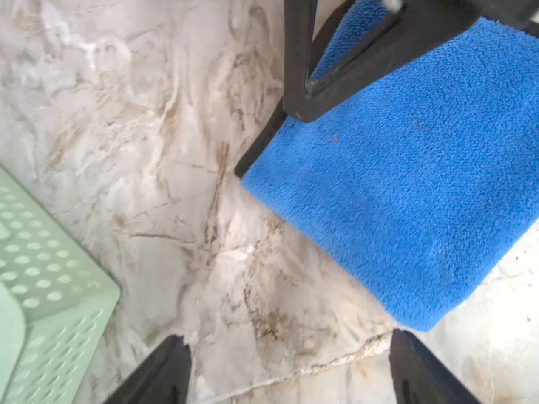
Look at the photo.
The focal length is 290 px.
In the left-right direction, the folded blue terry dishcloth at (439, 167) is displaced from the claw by 8.0 centimetres right.
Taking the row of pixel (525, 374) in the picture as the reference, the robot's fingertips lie above it.
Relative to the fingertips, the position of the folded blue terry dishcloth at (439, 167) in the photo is higher.
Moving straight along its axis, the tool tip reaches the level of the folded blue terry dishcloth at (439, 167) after 8.0 centimetres.
